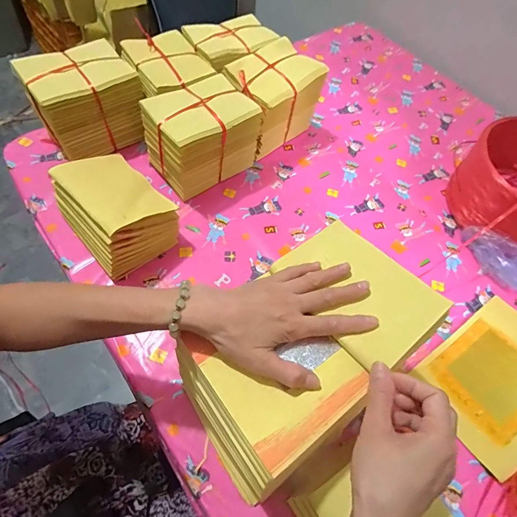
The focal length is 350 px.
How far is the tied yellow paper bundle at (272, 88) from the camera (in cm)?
69.0
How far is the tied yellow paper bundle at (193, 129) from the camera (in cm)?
62.3
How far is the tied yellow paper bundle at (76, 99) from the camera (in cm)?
62.2
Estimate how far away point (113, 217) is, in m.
0.48
